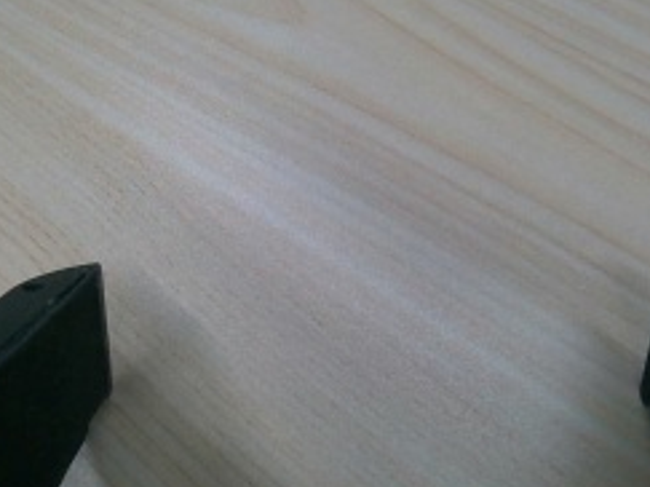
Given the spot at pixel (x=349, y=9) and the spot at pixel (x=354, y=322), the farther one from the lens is the spot at pixel (x=349, y=9).
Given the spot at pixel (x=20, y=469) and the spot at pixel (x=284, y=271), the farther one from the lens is the spot at pixel (x=284, y=271).
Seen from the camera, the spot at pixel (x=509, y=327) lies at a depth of ten centimetres.
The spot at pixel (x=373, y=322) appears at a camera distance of ten centimetres.
